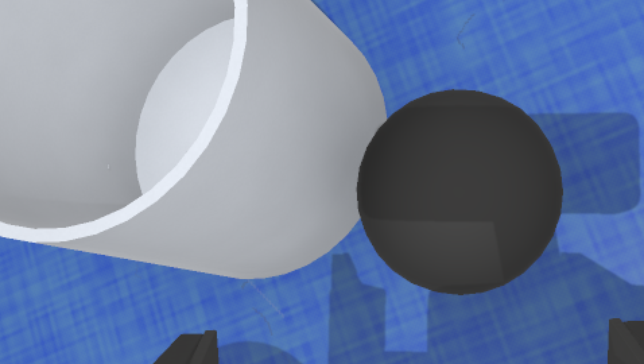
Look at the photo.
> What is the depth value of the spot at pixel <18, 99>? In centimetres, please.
Around 26.7 centimetres
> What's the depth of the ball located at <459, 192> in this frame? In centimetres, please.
Around 22.6 centimetres
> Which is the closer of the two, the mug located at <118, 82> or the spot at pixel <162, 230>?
The spot at pixel <162, 230>
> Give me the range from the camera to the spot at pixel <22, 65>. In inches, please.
Around 10.5 inches
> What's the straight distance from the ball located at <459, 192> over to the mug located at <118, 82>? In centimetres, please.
Around 13.4 centimetres
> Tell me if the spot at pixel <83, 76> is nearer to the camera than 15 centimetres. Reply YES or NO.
NO
